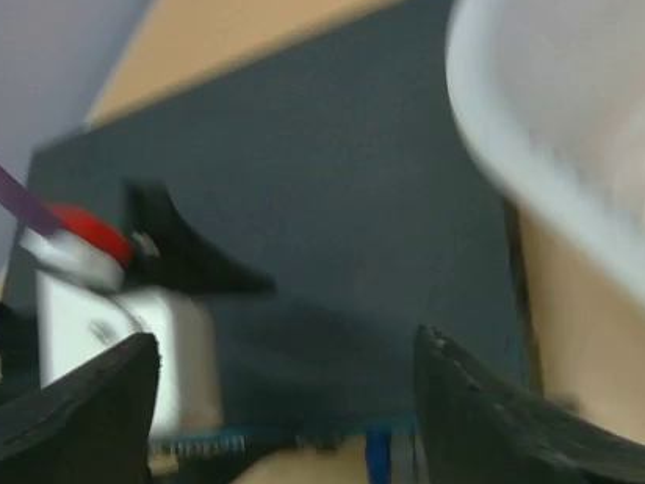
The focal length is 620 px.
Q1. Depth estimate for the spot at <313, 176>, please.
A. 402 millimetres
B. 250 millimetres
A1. A.

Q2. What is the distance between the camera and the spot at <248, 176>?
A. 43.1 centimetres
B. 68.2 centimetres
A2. A.

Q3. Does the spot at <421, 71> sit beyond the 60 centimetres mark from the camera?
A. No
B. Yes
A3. A.

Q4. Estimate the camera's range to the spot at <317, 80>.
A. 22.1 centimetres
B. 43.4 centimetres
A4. B.

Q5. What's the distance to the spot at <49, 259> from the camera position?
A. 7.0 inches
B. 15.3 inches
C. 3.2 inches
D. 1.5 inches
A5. A.

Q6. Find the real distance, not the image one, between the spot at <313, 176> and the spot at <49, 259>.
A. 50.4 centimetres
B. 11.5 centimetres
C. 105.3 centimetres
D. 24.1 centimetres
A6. D.

